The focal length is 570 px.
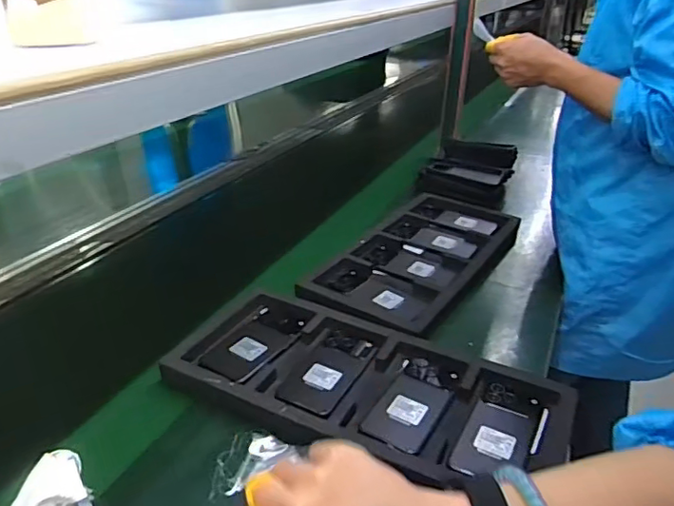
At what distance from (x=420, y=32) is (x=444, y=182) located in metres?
0.463

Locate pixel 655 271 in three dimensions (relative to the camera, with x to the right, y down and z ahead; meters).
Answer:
(0.526, 0.031, 0.936)

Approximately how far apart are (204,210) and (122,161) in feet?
3.522

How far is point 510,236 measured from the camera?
45.98 inches

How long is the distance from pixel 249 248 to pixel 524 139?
1197 mm

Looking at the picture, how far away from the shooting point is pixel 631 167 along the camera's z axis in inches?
33.74

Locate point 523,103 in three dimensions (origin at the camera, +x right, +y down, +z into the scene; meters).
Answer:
(0.696, -0.559, 2.118)

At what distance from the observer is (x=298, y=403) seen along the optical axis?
68.6 cm

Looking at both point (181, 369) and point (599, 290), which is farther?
point (599, 290)

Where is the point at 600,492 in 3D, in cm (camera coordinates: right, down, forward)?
(16.4, 14.9, 35.2)

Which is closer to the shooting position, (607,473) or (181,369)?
(607,473)

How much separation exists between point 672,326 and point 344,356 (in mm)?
653

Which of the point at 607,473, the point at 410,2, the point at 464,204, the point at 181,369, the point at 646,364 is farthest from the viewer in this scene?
the point at 410,2

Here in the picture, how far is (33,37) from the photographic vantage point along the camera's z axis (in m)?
0.533

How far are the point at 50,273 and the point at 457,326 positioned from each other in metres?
0.682

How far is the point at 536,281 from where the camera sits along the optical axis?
1027mm

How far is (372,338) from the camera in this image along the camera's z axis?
0.796 m

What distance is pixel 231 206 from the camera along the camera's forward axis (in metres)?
1.342

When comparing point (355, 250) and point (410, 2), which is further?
point (410, 2)

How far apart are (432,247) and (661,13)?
1.666 feet

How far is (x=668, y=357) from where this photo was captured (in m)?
1.052

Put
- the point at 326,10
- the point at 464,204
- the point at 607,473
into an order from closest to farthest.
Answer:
1. the point at 607,473
2. the point at 464,204
3. the point at 326,10

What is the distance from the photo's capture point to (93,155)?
2172mm
